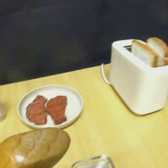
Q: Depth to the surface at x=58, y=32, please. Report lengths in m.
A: 0.675 meters
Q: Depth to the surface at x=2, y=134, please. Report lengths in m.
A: 0.463 meters
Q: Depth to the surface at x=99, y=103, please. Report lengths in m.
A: 0.589 meters
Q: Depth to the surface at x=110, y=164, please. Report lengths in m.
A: 0.327 meters
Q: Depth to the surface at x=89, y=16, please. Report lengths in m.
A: 0.681 meters
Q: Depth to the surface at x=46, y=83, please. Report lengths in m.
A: 0.700 meters
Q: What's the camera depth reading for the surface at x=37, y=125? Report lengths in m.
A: 0.475 meters
